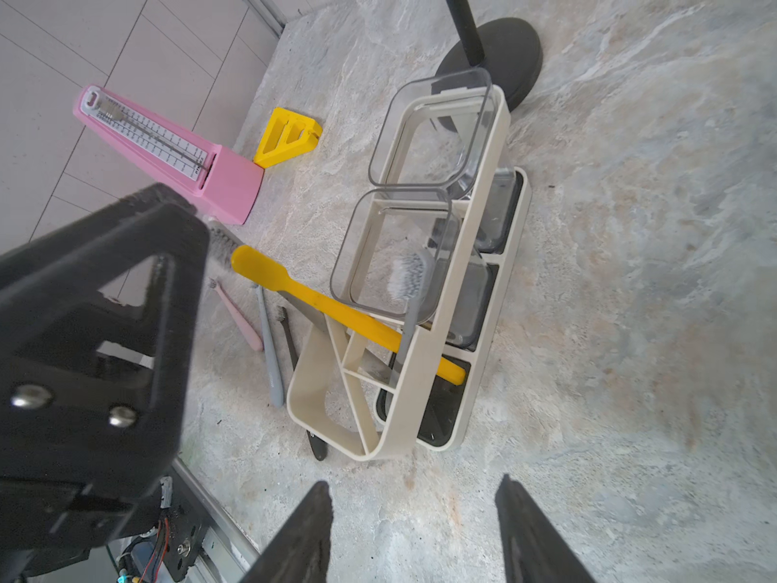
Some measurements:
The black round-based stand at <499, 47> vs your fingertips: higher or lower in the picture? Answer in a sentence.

The black round-based stand at <499, 47> is higher in the picture.

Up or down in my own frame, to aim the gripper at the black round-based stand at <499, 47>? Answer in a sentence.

For pointing at the black round-based stand at <499, 47>, the required vertical shift in the gripper's frame is up.

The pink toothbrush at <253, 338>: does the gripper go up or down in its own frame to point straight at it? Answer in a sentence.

For pointing at the pink toothbrush at <253, 338>, the required vertical shift in gripper coordinates is down.

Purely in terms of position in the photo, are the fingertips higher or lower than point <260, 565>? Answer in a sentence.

In the photo, the fingertips appear higher than point <260, 565>.

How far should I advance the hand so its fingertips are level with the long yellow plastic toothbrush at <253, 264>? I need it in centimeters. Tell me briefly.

About 7.7 cm along the axis.

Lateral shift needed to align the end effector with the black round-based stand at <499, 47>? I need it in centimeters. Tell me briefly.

8.2 cm right.

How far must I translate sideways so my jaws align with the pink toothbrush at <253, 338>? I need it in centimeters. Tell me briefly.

Something like 21.5 cm left.

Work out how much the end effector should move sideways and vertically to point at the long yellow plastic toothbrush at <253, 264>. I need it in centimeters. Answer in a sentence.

7.4 cm left and 3.9 cm up should do it.

